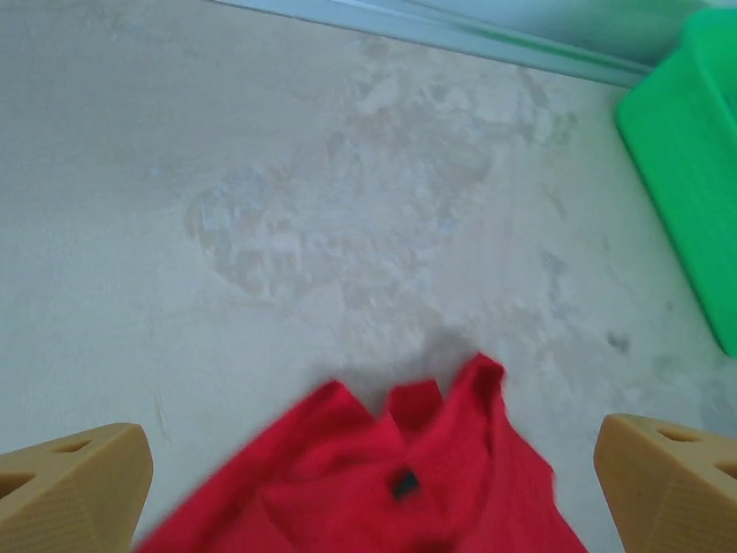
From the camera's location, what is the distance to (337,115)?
30.4 centimetres

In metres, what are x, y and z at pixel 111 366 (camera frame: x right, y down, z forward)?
(-0.117, 0.043, 0.206)

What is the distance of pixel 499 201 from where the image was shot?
1.177ft

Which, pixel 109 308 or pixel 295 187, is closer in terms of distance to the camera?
pixel 109 308

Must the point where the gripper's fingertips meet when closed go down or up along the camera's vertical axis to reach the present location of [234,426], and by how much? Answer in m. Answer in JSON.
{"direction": "down", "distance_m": 0.043}

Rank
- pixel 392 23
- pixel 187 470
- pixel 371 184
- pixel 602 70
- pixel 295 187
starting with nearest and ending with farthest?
pixel 187 470 → pixel 295 187 → pixel 371 184 → pixel 392 23 → pixel 602 70

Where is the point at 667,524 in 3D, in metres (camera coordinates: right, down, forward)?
(0.050, 0.041, 0.073)

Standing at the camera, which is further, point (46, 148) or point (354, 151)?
point (354, 151)

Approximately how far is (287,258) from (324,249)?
0.025 meters

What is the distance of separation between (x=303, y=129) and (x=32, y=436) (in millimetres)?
215

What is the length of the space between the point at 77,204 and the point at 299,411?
5.98 inches

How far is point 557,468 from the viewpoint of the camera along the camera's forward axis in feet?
1.046

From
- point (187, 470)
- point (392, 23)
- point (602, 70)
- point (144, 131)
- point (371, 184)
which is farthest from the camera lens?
point (602, 70)

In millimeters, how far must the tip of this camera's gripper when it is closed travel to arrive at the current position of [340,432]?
152

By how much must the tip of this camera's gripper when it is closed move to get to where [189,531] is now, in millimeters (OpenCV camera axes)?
(-78, 81, 104)

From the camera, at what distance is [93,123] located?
228 millimetres

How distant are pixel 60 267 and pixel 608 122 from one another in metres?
0.504

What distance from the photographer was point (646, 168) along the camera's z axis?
446 mm

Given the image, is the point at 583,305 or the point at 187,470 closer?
the point at 187,470

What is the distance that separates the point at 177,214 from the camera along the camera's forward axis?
237mm

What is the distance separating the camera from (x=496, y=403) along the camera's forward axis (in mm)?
273

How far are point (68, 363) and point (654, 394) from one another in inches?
17.37

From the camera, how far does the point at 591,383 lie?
35.8 centimetres

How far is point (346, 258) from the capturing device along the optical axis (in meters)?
0.279

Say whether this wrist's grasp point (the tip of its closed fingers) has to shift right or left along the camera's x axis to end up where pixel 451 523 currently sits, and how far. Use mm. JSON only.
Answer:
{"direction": "right", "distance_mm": 46}

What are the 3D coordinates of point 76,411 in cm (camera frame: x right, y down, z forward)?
(-12.6, 6.1, 19.5)

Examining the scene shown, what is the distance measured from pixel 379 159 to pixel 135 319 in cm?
18.5
